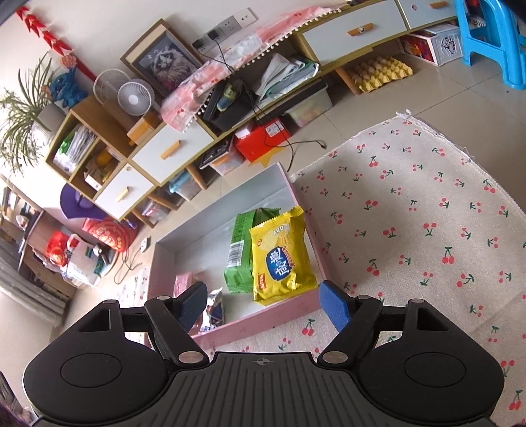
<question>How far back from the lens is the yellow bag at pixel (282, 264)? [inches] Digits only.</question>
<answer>8.2</answer>
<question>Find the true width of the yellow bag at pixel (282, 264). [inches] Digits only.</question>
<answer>2.1</answer>
